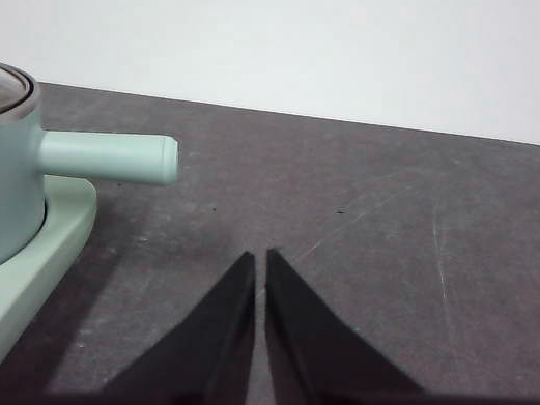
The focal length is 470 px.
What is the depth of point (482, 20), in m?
0.672
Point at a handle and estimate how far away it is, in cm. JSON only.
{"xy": [142, 158], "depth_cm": 27.3}
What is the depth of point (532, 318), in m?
0.357
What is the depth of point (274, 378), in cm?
10.8
